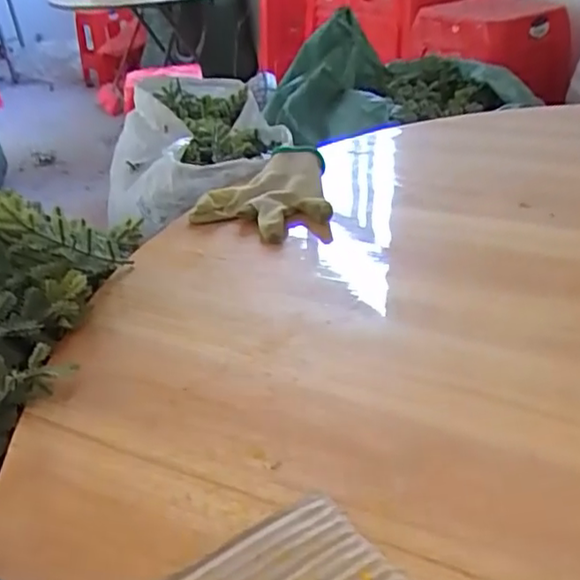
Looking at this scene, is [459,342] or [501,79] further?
[501,79]

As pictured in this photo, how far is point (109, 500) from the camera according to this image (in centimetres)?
36.4

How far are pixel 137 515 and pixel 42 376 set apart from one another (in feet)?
0.45

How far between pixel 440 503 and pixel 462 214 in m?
0.37

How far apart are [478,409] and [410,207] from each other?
0.34 metres

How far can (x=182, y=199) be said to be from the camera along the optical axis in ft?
2.57

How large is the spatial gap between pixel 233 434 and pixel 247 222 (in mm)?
304

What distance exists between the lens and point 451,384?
43.0 centimetres

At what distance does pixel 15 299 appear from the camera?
0.48 meters

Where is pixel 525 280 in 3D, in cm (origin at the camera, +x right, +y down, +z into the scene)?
(20.5, -0.8, 54.9)

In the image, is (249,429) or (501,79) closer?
(249,429)

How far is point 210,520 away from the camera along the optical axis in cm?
35.0

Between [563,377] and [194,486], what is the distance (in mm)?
261

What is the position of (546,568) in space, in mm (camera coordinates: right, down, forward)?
(129, 140, 317)

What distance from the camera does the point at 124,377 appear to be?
461mm

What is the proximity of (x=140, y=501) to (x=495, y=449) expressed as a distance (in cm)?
21.2

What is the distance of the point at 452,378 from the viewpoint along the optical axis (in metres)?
0.43

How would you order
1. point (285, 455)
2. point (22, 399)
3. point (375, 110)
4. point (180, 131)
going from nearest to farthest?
point (285, 455), point (22, 399), point (180, 131), point (375, 110)

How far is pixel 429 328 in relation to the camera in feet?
1.62

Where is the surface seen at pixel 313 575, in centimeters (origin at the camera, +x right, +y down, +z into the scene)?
(1.2, 14.0, 31.0)

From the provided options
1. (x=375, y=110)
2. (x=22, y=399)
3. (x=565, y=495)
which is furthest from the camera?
(x=375, y=110)

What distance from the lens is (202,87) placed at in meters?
1.08

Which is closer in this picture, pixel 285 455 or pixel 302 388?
pixel 285 455
